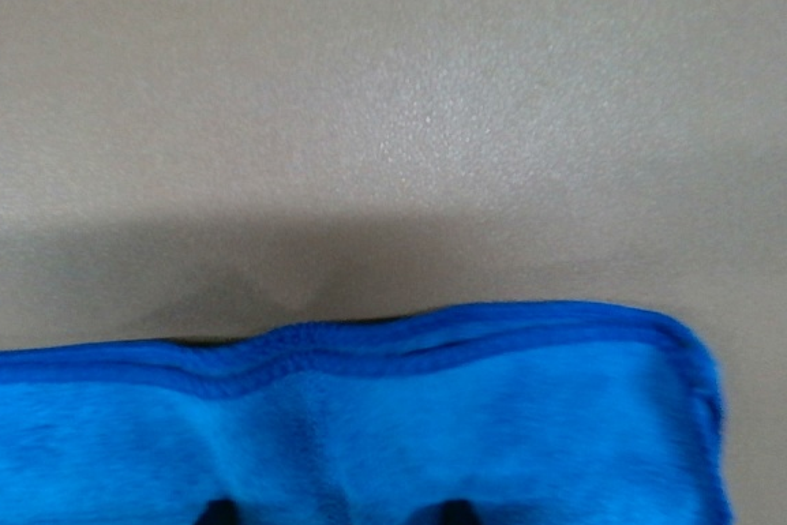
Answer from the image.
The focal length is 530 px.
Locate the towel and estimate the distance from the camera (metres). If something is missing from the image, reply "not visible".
(347, 450), 0.14 m
